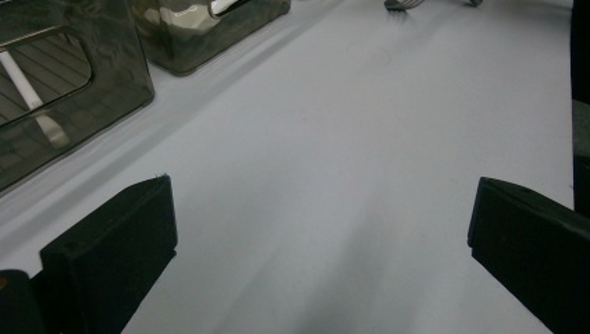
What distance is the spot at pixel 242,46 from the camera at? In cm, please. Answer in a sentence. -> Measured from the camera, the spot at pixel 242,46 is 25.2 cm away.
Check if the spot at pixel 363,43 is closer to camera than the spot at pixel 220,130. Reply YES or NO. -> NO
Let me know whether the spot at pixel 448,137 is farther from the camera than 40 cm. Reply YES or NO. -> NO
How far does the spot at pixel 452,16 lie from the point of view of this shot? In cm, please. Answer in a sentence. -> The photo places the spot at pixel 452,16 at a depth of 33.4 cm.
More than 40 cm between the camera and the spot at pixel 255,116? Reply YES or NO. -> NO
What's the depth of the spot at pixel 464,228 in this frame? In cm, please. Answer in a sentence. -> The spot at pixel 464,228 is at a depth of 16.4 cm.
